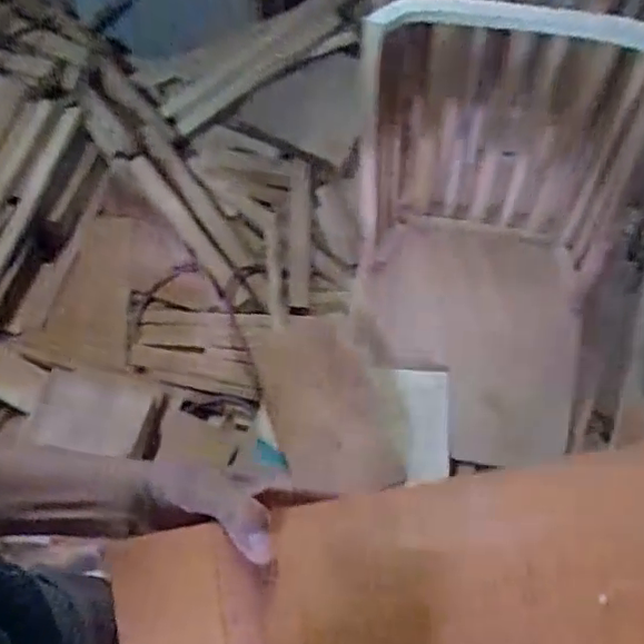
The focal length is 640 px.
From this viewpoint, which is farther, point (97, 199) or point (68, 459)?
point (97, 199)

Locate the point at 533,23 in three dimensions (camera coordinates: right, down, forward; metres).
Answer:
(0.301, -0.410, 0.972)

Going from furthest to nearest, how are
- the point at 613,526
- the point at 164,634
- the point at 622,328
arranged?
the point at 622,328, the point at 613,526, the point at 164,634

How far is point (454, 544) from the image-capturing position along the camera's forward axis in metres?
0.384

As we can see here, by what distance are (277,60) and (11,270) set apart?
0.796m

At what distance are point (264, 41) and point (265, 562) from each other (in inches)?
59.70

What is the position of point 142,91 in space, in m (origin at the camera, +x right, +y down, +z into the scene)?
(-0.414, -0.518, 1.606)

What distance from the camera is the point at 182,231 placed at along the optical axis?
1561mm

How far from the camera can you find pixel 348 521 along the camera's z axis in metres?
0.383

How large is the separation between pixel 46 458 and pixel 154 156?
126.2 cm

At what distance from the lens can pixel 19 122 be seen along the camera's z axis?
1.509 meters

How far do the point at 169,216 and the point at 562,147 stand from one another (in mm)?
884

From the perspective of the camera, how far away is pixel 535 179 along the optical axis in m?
1.492

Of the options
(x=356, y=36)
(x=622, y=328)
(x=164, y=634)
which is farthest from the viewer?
(x=356, y=36)

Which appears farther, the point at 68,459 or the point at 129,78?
the point at 129,78

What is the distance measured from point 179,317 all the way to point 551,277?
818 mm

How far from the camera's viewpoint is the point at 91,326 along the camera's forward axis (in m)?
1.501

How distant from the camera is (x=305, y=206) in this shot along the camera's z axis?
62.10 inches

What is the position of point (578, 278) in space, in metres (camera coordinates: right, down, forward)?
(0.512, -0.078, 1.278)

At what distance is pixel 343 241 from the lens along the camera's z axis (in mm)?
1520

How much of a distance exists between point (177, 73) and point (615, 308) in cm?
111.3

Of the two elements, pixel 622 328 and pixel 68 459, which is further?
pixel 622 328

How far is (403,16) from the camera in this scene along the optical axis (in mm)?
1009
